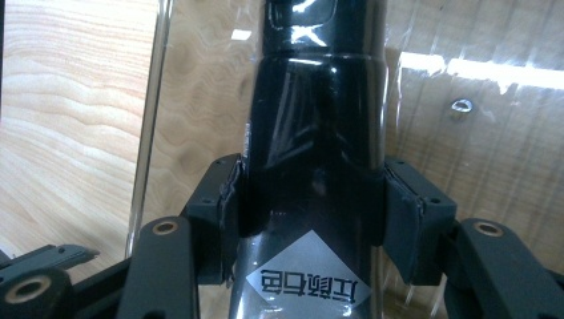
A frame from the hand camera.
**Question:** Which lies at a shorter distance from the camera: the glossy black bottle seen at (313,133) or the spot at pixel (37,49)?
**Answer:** glossy black bottle seen at (313,133)

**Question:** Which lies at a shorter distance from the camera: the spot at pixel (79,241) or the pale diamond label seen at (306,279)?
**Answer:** pale diamond label seen at (306,279)

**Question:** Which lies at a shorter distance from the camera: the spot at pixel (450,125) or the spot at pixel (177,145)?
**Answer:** spot at pixel (177,145)

